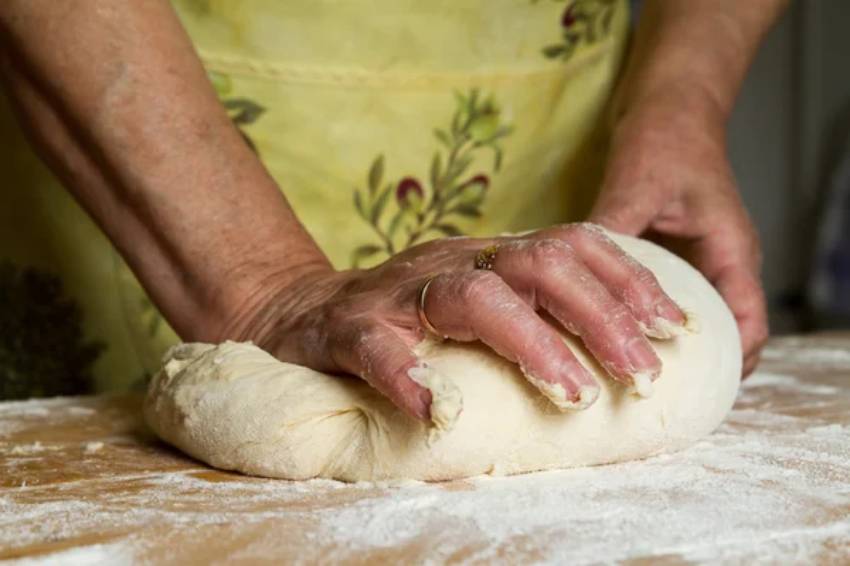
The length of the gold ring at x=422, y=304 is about 0.8 in.
